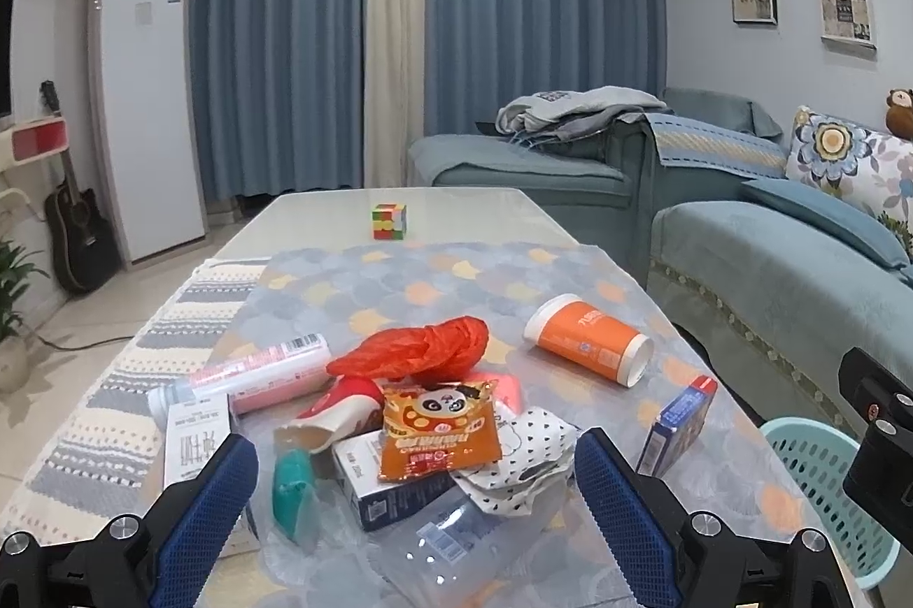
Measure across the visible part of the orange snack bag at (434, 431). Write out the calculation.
Real span ≈ 7.3 cm
Edge pixels: (386, 435), (496, 427)
Span in pixels = sqrt((496 - 386)^2 + (435 - 427)^2) = 110 px
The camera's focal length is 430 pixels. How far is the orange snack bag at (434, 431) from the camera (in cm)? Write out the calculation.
Depth = focal length * real span / span in pixels = 430 * 7.3 / 110 = 28.5 cm
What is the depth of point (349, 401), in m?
0.297
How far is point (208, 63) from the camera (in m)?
1.807
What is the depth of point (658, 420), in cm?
25.9
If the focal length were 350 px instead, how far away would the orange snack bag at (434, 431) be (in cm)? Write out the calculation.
Depth = focal length * real span / span in pixels = 350 * 7.3 / 110 = 23.2 cm
